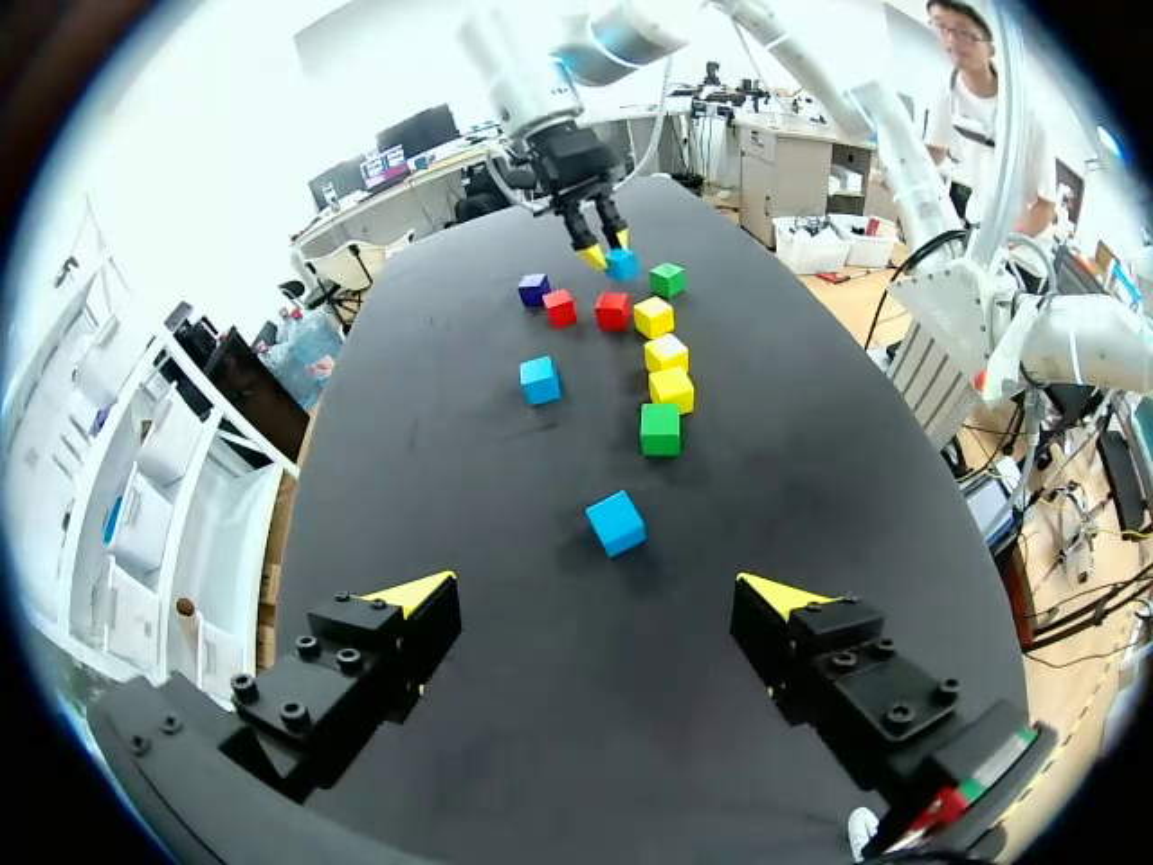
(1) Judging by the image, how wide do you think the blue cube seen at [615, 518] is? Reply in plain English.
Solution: The breadth of the blue cube seen at [615, 518] is about 0.031 m.
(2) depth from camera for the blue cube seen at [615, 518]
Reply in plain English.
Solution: The camera sees the blue cube seen at [615, 518] at a depth of 0.250 m.
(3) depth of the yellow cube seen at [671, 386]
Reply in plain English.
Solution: From the lens, the yellow cube seen at [671, 386] is about 0.307 m away.
